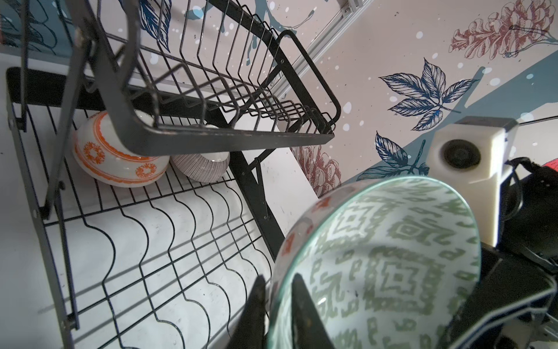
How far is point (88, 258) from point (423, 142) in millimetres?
749

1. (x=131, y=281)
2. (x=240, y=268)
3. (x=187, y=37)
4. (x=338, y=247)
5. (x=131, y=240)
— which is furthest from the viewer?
(x=187, y=37)

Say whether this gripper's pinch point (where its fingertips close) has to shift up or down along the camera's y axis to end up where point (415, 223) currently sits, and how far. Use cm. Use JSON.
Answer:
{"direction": "up", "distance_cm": 2.1}

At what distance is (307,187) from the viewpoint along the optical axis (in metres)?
0.68

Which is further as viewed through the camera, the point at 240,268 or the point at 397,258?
the point at 240,268

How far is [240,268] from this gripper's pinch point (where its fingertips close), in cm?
28.3

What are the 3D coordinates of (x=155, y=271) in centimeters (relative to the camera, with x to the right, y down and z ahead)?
(-15.4, 11.9, 24.7)

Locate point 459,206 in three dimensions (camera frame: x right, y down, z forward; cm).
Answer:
(9.3, 1.7, 10.0)

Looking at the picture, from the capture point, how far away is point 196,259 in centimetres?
30.1

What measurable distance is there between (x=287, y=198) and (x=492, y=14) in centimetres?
64.8

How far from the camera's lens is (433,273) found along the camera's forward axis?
0.400 feet

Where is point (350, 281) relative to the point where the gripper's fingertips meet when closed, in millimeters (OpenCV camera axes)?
(49, 19, 37)

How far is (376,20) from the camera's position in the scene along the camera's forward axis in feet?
1.93

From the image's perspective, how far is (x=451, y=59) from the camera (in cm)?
51.2

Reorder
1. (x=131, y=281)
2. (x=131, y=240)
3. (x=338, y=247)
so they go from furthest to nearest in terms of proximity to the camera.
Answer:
(x=131, y=240) → (x=131, y=281) → (x=338, y=247)

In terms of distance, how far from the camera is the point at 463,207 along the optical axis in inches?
3.92

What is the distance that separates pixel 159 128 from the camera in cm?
8.2

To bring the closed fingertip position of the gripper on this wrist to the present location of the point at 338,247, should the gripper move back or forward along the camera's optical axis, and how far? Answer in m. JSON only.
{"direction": "forward", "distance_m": 0.030}

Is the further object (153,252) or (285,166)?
(285,166)

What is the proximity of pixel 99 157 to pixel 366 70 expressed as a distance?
69.1 centimetres

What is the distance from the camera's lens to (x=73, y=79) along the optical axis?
97mm

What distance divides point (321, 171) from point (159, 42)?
602mm

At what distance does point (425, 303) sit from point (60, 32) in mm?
558

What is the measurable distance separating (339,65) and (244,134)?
0.66 meters

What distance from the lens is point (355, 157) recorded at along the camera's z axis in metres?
0.68

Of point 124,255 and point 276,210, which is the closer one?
point 124,255

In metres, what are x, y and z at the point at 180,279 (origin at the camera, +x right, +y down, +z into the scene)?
(-0.136, 0.143, 0.274)
